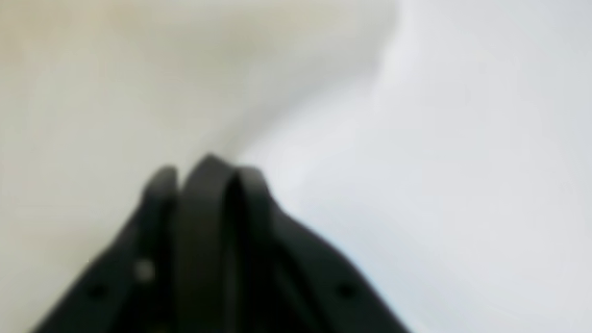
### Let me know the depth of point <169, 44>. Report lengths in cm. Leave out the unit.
18.0

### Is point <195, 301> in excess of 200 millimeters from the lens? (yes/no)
no

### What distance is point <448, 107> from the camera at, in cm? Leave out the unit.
16.6

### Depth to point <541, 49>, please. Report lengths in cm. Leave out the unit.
16.6

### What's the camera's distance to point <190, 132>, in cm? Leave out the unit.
17.3

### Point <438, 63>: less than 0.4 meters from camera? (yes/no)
yes

